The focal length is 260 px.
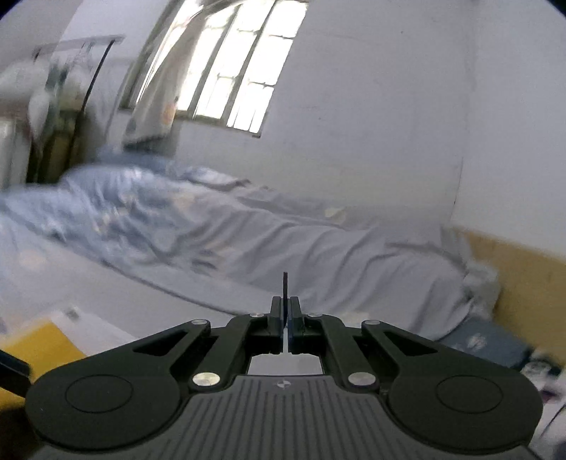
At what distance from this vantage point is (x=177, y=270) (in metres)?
0.678

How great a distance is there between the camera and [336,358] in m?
0.066

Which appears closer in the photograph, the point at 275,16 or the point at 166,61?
the point at 166,61

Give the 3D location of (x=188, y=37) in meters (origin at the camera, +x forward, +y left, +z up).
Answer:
(1.116, 0.538, 1.162)

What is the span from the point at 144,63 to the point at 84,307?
5.398ft

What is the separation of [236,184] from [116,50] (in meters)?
1.388

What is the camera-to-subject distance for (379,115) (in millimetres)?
1258

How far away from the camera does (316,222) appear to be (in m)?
1.017

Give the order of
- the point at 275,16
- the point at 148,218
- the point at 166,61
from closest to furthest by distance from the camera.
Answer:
the point at 148,218
the point at 166,61
the point at 275,16

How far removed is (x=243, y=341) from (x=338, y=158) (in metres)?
1.343

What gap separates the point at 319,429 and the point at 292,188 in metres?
1.318

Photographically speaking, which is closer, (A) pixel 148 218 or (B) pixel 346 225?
(A) pixel 148 218

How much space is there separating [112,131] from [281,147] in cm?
106.8

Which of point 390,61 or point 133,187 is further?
point 390,61

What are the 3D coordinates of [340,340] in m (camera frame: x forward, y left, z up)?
(0.077, -0.018, -0.031)

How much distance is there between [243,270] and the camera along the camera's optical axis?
76.7cm

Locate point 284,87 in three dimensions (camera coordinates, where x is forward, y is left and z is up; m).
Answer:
(1.268, -0.012, 0.826)

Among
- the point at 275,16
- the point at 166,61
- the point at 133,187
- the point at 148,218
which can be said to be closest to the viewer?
the point at 148,218

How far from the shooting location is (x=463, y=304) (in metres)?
0.683

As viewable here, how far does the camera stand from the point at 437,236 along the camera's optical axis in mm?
1029

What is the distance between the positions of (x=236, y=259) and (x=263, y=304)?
0.185 m

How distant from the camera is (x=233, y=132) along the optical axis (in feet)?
4.308

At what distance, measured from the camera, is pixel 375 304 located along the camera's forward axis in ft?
2.417
